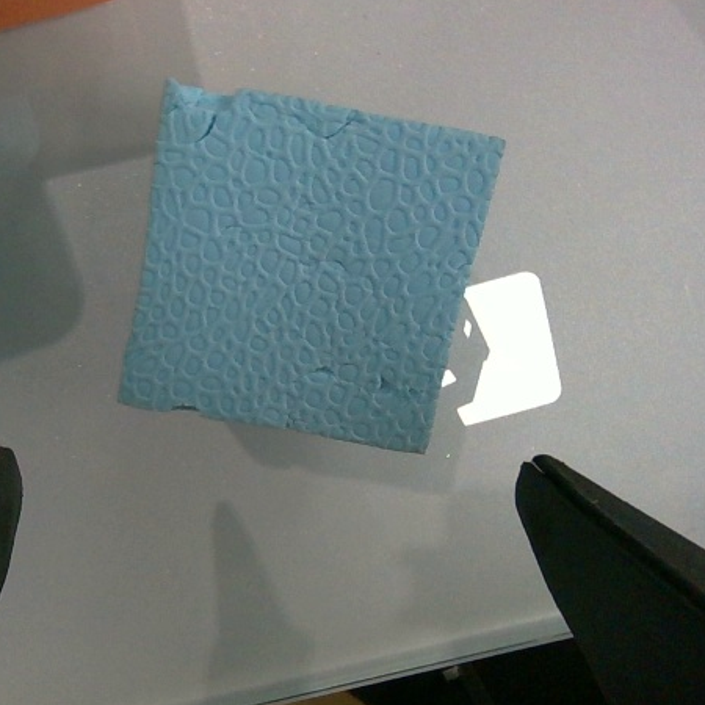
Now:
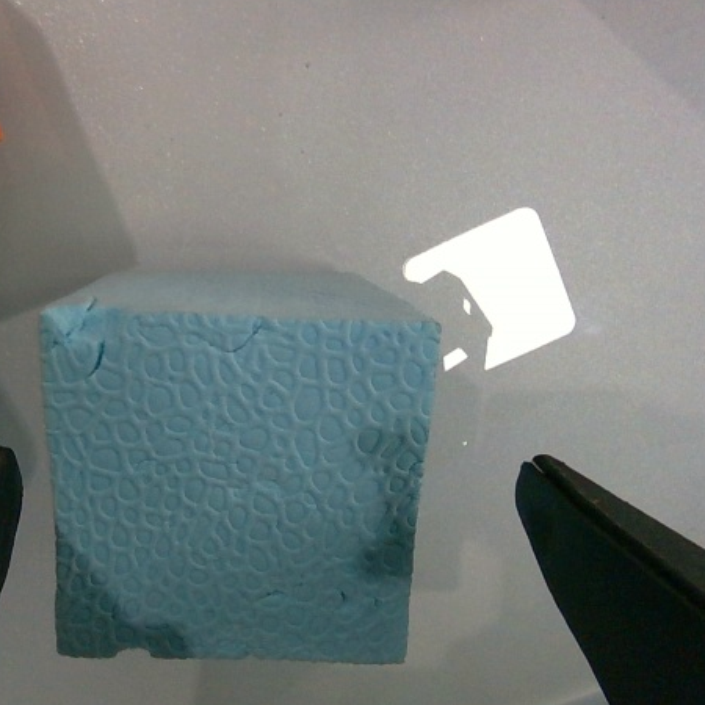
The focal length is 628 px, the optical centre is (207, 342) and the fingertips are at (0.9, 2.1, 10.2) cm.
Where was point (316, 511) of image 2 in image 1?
[372, 296]
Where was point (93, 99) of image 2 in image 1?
out of view
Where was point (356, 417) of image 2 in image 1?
[421, 213]
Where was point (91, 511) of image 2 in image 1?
[176, 266]
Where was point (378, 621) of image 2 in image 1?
[409, 409]
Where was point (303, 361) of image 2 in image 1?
[384, 154]
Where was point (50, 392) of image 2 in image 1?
[162, 150]
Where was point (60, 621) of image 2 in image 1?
[126, 368]
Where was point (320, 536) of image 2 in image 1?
[371, 320]
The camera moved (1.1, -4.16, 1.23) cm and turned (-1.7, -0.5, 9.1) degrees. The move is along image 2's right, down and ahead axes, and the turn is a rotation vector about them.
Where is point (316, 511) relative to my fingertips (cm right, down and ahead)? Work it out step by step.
Match in image 1: (372, 296)
Lens distortion: small
Without the rotation = (372, 296) rotated by (1.7, 0.5, -9.1) degrees = (367, 251)
Disparity in y = 251 - 511 = -260 px
Pixels from centre = 251 - 342 = -91 px
Depth = (focal length * move down - pixels from centre * move ahead) / disparity = (628 * (-4.16) - (-91) * 1.23) / (-260) = (-2612.48 - (-111.93)) / (-260) = -2500.55 / (-260) = 9.6 cm
Right of the camera = (x - centre x) * depth / focal length = (316 - 207) * 9.6 / 628 = 1.7 cm
Down from the camera = (y - centre y) * depth / focal length = (511 - 342) * 9.6 / 628 = 2.6 cm
From the fingertips = (right, down, depth) - fingertips = (1.7, 2.6, 9.6) - (0.9, 2.1, 10.2) = (0.8, 0.5, -0.6) cm
If I closed now, would that point be between the fingertips? yes
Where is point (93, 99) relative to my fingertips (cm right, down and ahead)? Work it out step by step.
Match in image 1: out of view, so can't triangulate
Estimated depth ~ 14.8 cm
Right of the camera = (x - centre x) * depth / focal length = (93 - 207) * 14.8 / 628 = -2.7 cm
Down from the camera = (y - centre y) * depth / focal length = (99 - 342) * 14.8 / 628 = -5.7 cm
From the fingertips = (right, down, depth) - fingertips = (-2.7, -5.7, 14.8) - (0.9, 2.1, 10.2) = (-3.6, -7.8, 4.6) cm
If I closed now, would that point be between the fingertips? no
